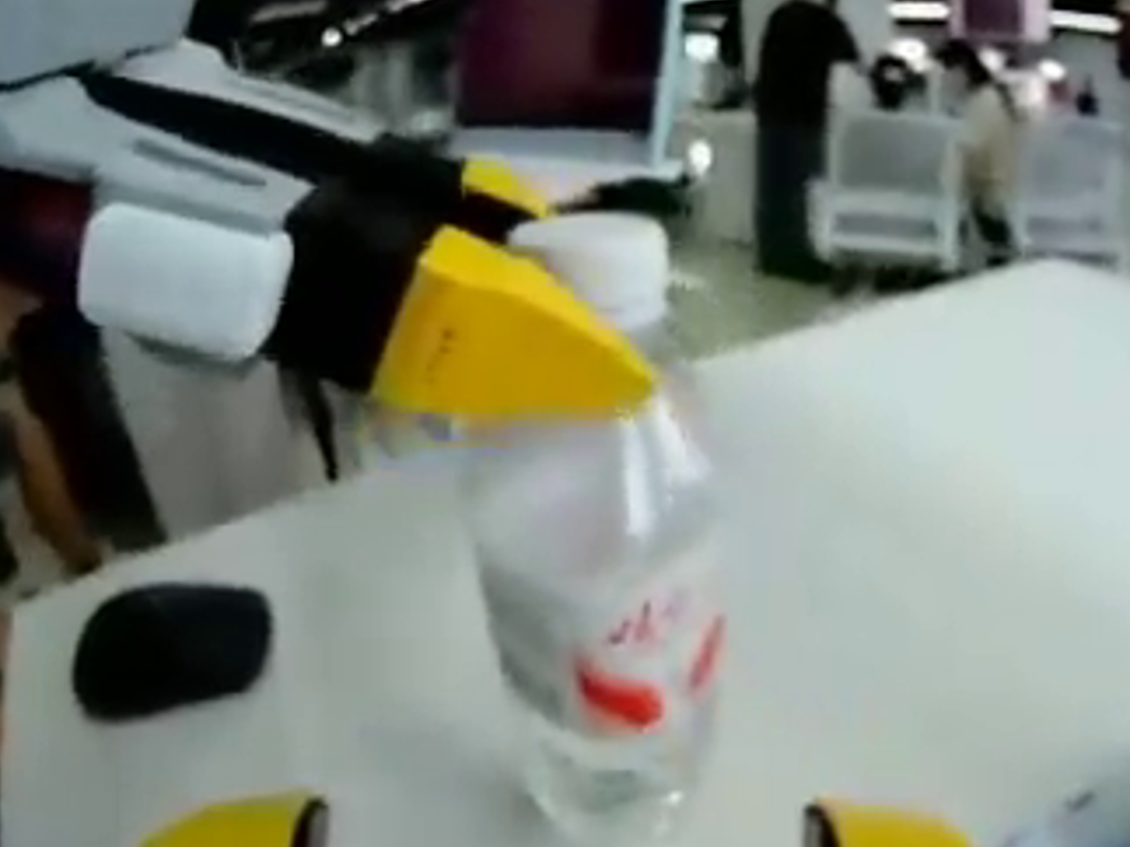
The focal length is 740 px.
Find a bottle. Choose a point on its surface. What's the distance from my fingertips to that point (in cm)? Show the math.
Where the fingertips would meet: pixel (612, 784), depth: about 12.8 cm
Bottle: pixel (592, 512), depth: about 15.0 cm
Forward = object depth - fingertip depth = 15.0 - 12.8 = 2.2 cm
Right of the fingertips: about -0.3 cm
Down from the fingertips: about -4.9 cm
Total distance = sqrt(forward^2 + right^2 + down^2) = sqrt(2.2^2 + (-0.3)^2 + (-4.9)^2) = 5.4 cm
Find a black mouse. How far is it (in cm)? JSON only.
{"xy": [162, 645], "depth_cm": 27.9}
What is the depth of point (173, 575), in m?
0.354
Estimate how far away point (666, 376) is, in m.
0.147
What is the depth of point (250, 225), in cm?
9.6
